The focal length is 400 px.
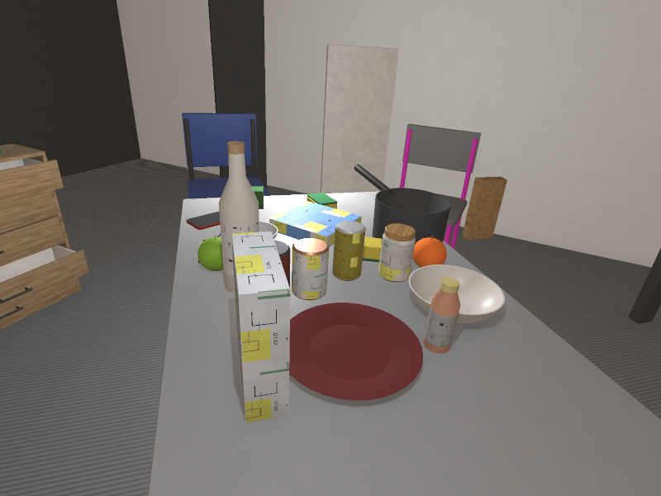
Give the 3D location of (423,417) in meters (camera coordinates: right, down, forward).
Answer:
(0.133, 0.242, 0.569)

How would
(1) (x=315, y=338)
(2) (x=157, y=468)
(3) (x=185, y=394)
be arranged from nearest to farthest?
(2) (x=157, y=468)
(3) (x=185, y=394)
(1) (x=315, y=338)

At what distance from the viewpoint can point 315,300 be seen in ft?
2.689

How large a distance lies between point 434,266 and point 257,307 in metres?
0.511

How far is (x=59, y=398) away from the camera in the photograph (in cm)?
149.0

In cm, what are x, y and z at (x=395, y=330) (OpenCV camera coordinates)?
(11.8, 15.0, 72.6)

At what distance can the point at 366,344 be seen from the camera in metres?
0.700

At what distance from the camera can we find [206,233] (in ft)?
3.534

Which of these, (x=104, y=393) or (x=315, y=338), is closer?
(x=315, y=338)

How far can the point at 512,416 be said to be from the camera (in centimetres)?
58.1

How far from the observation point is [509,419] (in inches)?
22.65

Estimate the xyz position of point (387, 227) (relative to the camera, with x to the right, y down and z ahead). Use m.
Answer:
(0.125, -0.045, 0.881)

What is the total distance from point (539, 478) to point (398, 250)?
474 millimetres

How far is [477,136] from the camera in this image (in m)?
2.231

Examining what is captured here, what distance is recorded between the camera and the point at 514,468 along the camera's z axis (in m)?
0.507

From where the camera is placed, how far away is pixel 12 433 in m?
1.348

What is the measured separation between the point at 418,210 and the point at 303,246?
1.661 ft

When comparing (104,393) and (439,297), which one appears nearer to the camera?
(439,297)

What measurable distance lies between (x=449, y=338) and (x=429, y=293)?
177 millimetres

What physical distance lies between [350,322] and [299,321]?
97mm

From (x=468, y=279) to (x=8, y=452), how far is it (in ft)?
4.990

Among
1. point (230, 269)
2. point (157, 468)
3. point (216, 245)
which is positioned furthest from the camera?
point (216, 245)
